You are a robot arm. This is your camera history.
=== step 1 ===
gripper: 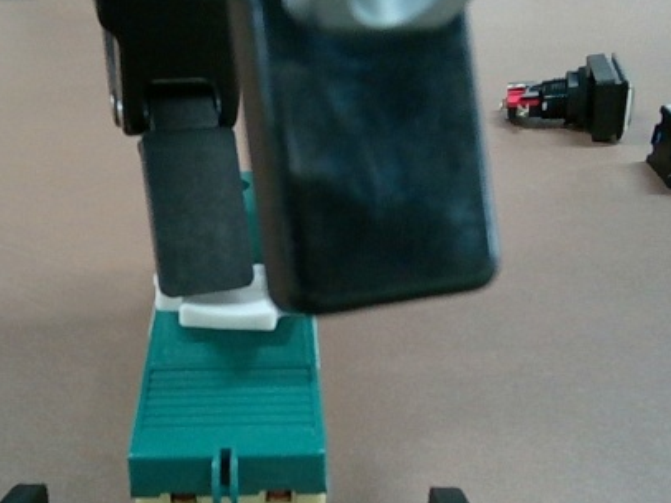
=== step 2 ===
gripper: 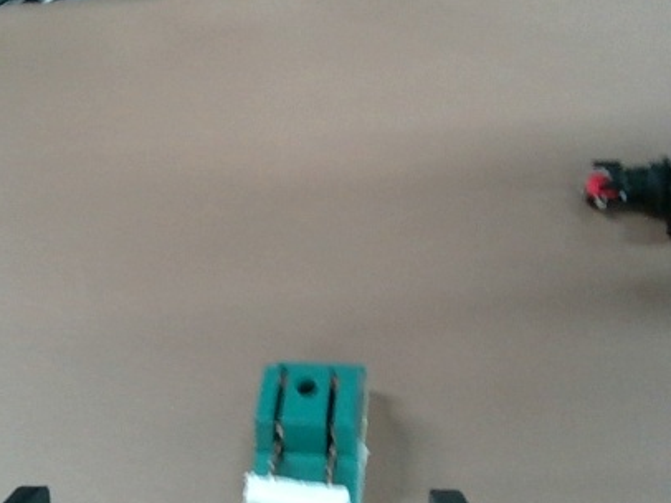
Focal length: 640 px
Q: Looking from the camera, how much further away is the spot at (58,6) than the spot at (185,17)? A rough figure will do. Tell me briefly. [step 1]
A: My estimate is 45 cm.
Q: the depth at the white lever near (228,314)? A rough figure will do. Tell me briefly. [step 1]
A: The depth is 15 cm.
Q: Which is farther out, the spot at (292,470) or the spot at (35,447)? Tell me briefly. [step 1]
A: The spot at (35,447).
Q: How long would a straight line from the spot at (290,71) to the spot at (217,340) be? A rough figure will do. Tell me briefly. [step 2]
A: They're about 28 cm apart.
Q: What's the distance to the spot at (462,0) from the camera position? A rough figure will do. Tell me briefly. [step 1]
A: It's about 7 cm away.
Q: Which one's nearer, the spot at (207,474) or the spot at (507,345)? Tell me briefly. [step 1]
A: I'd say the spot at (207,474).
